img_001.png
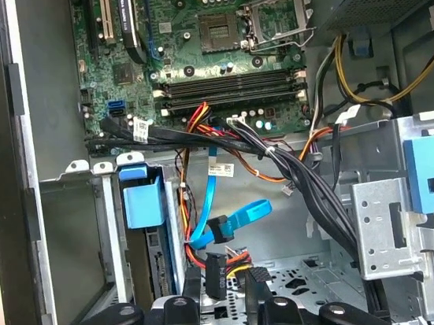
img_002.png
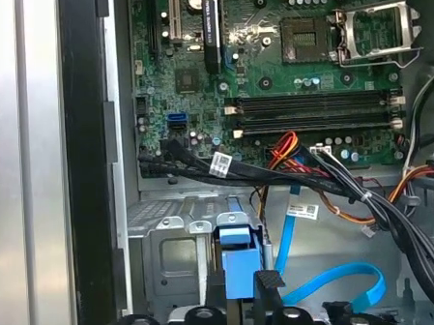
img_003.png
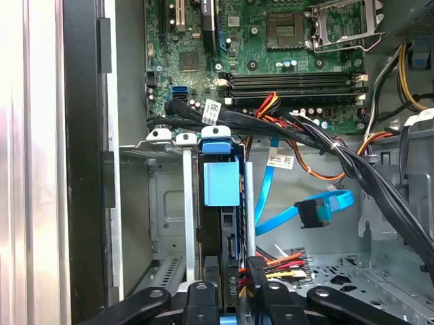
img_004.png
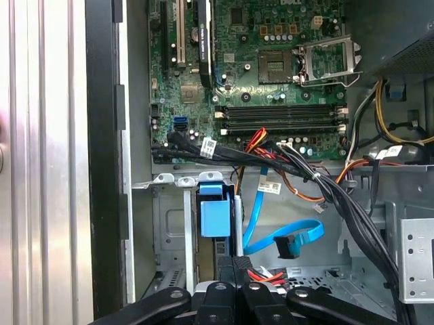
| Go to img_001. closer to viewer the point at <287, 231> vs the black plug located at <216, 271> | The black plug located at <216, 271> |
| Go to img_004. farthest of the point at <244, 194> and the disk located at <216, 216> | The point at <244, 194> |
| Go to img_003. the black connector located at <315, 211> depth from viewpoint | 19.8 cm |
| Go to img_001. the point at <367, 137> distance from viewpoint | 23.6 cm |
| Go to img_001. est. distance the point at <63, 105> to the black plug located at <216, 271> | 21.5 cm |
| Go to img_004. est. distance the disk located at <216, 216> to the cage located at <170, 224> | 17.3 cm |
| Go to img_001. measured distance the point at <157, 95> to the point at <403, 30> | 27.5 cm |
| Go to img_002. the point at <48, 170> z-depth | 37.5 cm |
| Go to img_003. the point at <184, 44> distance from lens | 30.6 cm |
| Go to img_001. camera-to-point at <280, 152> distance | 28.3 cm |
